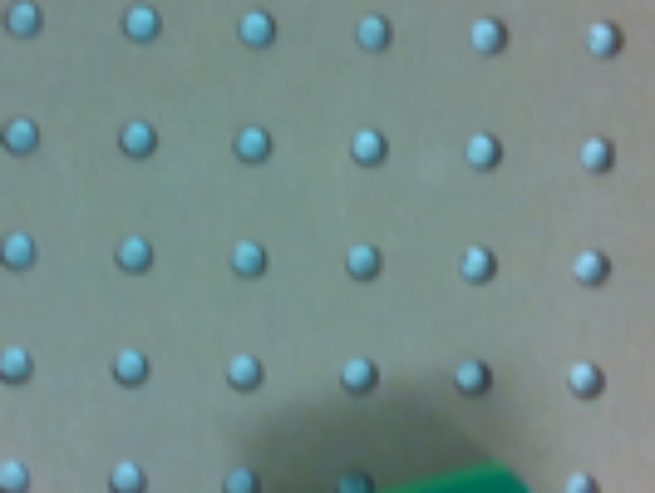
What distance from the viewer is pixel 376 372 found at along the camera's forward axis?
0.337m

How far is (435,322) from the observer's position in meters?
0.337

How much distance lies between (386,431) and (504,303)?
0.039 m

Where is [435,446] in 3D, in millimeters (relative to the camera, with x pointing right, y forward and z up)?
(24, 340, -44)

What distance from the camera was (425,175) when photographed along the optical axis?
0.334 meters

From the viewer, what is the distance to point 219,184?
1.076 ft

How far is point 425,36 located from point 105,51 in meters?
0.070

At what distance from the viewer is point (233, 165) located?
0.328 m

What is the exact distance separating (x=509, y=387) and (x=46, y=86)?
0.122 m

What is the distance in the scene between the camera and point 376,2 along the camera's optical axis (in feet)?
1.078

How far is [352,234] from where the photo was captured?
33.3 centimetres

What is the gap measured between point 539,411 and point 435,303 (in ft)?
0.111

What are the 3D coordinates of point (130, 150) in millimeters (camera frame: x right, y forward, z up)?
(-43, 327, 21)

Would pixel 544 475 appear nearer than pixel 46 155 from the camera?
No

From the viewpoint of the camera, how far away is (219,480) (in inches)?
13.17

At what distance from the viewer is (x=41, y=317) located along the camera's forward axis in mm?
326

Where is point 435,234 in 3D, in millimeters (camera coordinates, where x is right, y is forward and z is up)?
(24, 335, 3)

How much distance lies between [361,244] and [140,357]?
55 millimetres

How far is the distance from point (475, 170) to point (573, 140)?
0.023 meters
